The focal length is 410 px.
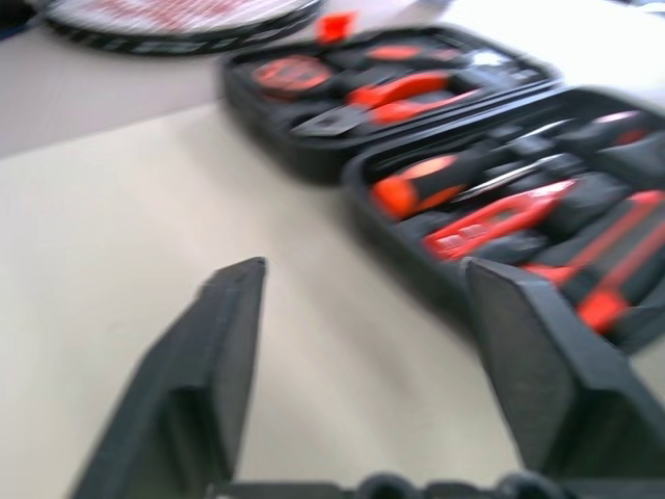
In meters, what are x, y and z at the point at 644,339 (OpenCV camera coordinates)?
(0.115, 0.033, 0.151)

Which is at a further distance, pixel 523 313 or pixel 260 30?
pixel 260 30

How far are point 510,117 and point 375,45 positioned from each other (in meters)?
0.126

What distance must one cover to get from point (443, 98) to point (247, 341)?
0.253 metres

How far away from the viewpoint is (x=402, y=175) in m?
0.204

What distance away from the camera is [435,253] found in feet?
0.562

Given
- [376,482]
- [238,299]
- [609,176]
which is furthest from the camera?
[609,176]

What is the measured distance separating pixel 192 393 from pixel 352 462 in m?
0.083

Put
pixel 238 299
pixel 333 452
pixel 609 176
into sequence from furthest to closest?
pixel 609 176 → pixel 333 452 → pixel 238 299

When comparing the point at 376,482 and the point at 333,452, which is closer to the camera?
the point at 376,482

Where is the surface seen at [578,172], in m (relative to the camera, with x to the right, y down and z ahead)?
(0.139, -0.044, 0.231)

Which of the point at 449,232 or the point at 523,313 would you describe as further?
the point at 449,232

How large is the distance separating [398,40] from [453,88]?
0.075 m

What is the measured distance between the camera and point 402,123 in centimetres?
23.4

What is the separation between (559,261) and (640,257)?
0.037 meters

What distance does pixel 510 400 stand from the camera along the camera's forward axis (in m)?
0.080

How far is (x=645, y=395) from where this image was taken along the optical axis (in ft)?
0.205

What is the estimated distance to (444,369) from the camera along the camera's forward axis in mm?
155

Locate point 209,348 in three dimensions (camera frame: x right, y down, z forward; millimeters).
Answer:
(-20, 16, 66)

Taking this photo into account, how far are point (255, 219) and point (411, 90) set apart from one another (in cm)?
14.7

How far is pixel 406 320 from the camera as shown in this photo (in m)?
0.171

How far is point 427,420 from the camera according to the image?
0.458 feet

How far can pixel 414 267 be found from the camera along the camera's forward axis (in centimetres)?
17.7
